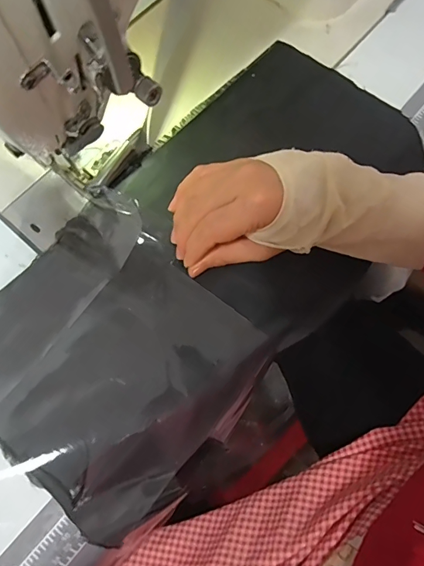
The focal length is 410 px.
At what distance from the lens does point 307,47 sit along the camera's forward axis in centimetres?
38.3

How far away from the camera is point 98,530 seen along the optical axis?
27.1 centimetres

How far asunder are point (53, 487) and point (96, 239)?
178mm

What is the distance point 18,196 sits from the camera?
0.34m

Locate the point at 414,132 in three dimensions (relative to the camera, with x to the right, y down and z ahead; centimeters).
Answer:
(17.6, -13.2, 35.8)

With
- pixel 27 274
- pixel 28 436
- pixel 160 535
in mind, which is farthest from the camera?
pixel 160 535

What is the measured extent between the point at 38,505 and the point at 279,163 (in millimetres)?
278

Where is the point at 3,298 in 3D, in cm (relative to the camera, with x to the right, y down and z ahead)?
(-15.5, 1.1, 30.1)

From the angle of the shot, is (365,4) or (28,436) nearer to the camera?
(28,436)

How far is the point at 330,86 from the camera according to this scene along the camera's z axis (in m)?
0.37

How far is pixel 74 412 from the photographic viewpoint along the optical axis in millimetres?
283

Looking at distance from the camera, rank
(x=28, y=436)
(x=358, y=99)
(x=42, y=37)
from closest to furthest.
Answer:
(x=42, y=37) < (x=28, y=436) < (x=358, y=99)

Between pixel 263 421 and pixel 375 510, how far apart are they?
0.44m

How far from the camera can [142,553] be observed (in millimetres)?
434

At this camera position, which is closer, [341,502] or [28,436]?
[28,436]

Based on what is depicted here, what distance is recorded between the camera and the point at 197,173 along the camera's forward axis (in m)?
0.30

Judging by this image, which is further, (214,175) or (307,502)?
(307,502)

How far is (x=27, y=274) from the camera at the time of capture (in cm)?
31.1

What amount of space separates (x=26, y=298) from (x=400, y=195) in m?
0.28

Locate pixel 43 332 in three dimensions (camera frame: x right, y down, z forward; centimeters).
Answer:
(-12.2, 3.6, 29.4)

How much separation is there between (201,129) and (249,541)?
1.266ft

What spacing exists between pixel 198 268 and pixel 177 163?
98 millimetres

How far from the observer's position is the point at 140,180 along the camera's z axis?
13.18 inches
